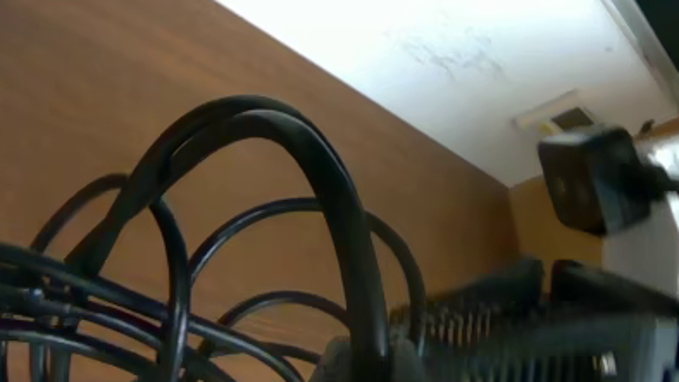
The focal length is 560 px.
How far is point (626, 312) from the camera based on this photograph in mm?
192

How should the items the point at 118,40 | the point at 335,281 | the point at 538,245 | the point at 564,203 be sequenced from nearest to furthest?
the point at 564,203 < the point at 118,40 < the point at 335,281 < the point at 538,245

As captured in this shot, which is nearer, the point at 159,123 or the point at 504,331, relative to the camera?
the point at 504,331

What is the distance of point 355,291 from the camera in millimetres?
90

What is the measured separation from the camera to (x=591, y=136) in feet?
0.731

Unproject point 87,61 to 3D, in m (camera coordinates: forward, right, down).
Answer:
(0.544, -0.238, -0.124)

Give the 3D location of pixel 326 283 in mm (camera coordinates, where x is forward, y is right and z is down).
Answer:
(683, -14, 111)

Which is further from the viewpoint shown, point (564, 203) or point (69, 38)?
point (69, 38)

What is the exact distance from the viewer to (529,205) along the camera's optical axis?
117.5 centimetres

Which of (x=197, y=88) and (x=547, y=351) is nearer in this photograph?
(x=547, y=351)

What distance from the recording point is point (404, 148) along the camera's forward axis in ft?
3.042

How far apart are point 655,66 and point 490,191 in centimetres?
38.9

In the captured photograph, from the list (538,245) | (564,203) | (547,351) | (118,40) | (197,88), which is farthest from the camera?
(538,245)

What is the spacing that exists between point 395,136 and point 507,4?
0.285 meters

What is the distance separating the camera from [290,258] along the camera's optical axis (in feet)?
2.140

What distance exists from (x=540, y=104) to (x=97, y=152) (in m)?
0.710

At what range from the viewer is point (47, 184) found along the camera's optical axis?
0.478m

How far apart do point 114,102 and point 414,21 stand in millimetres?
402

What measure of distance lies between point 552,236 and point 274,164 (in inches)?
26.82

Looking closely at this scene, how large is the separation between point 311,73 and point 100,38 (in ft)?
1.021

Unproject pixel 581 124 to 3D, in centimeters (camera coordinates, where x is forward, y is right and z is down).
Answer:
(99.2, 44.5, -12.2)

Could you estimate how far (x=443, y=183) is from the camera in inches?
39.02

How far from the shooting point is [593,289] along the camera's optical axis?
216 mm
